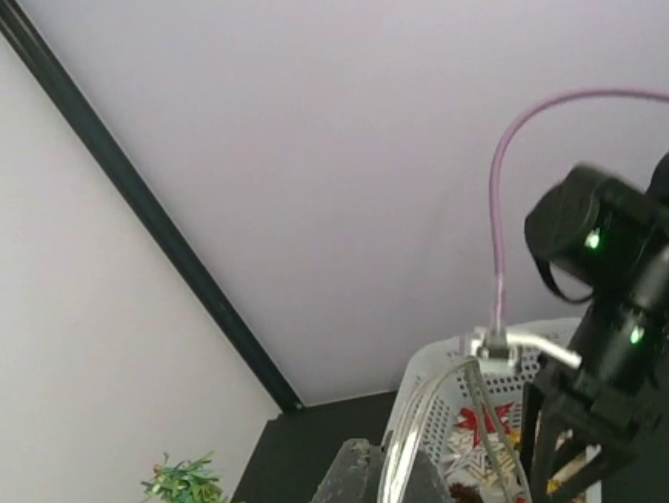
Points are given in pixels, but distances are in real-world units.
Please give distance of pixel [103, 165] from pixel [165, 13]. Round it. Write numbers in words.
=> Twenty-five centimetres
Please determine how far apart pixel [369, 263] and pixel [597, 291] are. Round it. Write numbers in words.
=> Fifty-six centimetres
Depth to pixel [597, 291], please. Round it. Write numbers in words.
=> Forty centimetres
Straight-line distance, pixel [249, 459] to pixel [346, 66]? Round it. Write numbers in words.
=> Sixty-seven centimetres
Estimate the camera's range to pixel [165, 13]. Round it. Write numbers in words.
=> Eighty centimetres
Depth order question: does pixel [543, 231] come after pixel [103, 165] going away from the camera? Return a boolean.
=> False
